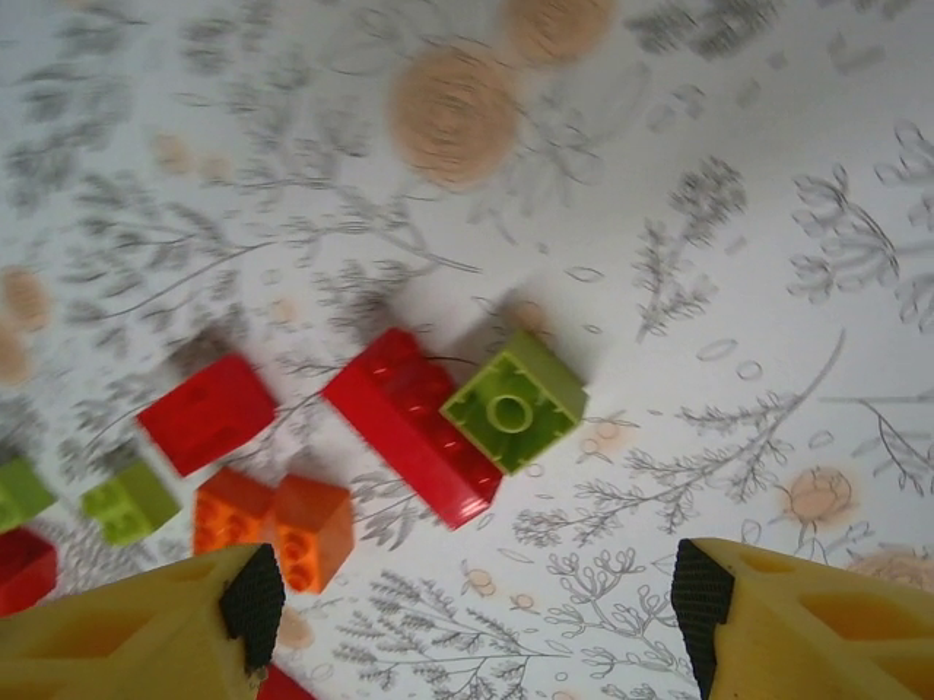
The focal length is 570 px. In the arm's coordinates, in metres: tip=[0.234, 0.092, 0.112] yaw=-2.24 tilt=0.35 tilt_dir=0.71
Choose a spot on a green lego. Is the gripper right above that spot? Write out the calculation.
Green lego: at (523, 401)
Going straight down, the gripper lands at: (581, 350)
Gap right in the picture ≈ -0.014 m
Gap up in the picture ≈ -0.010 m
Picture right, in the arm's axes = (cos(yaw), sin(yaw)) = (cos(-2.24), sin(-2.24)) = (-0.620, -0.784)
Picture up, in the arm's axes = (-sin(yaw), cos(yaw)) = (0.784, -0.620)
Move = gap right × picture right + gap up × picture up = -0.014 × (-0.620, -0.784) + (-0.010) × (0.784, -0.620) = (0.001, 0.017) m
Target = tip + move = (0.234, 0.092) + (0.001, 0.017) = (0.235, 0.109) m
Length of the move = √(0.001² + 0.017²) = 0.017 m
Lined up (within 0.02 m)? 0.017 < 0.02, so yes
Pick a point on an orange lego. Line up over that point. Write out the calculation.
Orange lego: at (313, 511)
Going straight down, the gripper lands at: (581, 350)
Gap right in the picture ≈ -0.100 m
Gap up in the picture ≈ -0.072 m
Picture right, in the arm's axes = (cos(yaw), sin(yaw)) = (cos(-2.24), sin(-2.24)) = (-0.620, -0.784)
Picture up, in the arm's axes = (-sin(yaw), cos(yaw)) = (0.784, -0.620)
Move = gap right × picture right + gap up × picture up = -0.100 × (-0.620, -0.784) + (-0.072) × (0.784, -0.620) = (0.006, 0.123) m
Target = tip + move = (0.234, 0.092) + (0.006, 0.123) = (0.240, 0.215) m
Length of the move = √(0.006² + 0.123²) = 0.123 m
Lined up before the move (within 0.02 m)? 0.123 ≥ 0.02, so no
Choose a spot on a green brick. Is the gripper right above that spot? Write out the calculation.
Green brick: at (24, 495)
Going straight down, the gripper lands at: (581, 350)
Gap right in the picture ≈ -0.284 m
Gap up in the picture ≈ -0.107 m
Picture right, in the arm's axes = (cos(yaw), sin(yaw)) = (cos(-2.24), sin(-2.24)) = (-0.620, -0.784)
Picture up, in the arm's axes = (-sin(yaw), cos(yaw)) = (0.784, -0.620)
Move = gap right × picture right + gap up × picture up = -0.284 × (-0.620, -0.784) + (-0.107) × (0.784, -0.620) = (0.092, 0.289) m
Target = tip + move = (0.234, 0.092) + (0.092, 0.289) = (0.326, 0.381) m
Length of the move = √(0.092² + 0.289²) = 0.303 m
Lined up (within 0.02 m)? 0.303 ≥ 0.02, so no
